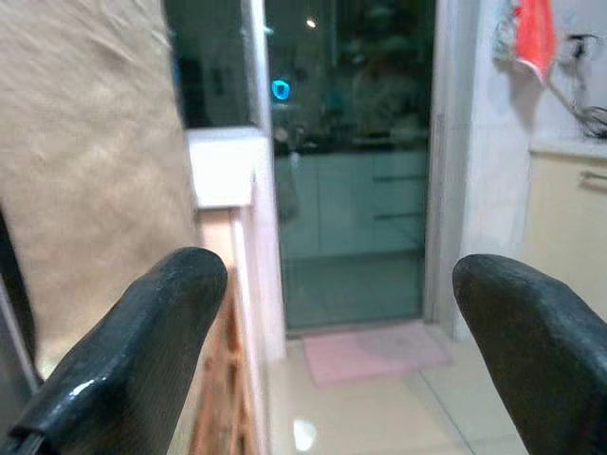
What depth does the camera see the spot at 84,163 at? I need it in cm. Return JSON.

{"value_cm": 22.4}

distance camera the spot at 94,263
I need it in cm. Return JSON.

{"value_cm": 22.3}

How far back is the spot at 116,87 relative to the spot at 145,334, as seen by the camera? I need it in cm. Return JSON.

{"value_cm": 21.1}

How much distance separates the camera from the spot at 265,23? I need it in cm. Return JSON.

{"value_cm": 117.2}

